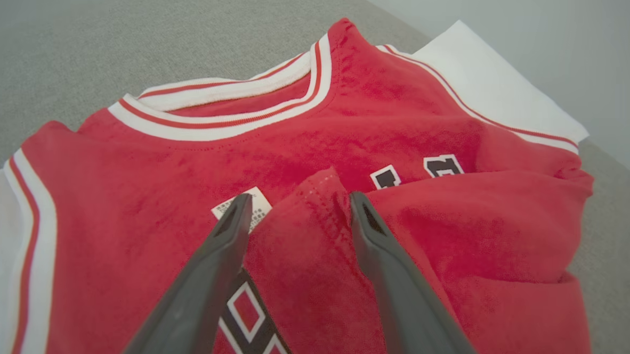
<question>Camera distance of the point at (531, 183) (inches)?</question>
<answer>5.6 in</answer>
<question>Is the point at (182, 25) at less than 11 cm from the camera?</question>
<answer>No</answer>
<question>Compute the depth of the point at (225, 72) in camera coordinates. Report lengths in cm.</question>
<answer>21.0 cm</answer>
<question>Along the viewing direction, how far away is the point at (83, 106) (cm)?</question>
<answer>18.0 cm</answer>
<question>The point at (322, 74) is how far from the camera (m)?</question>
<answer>0.192 m</answer>
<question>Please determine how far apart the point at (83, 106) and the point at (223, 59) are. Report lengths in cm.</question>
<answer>10.8 cm</answer>
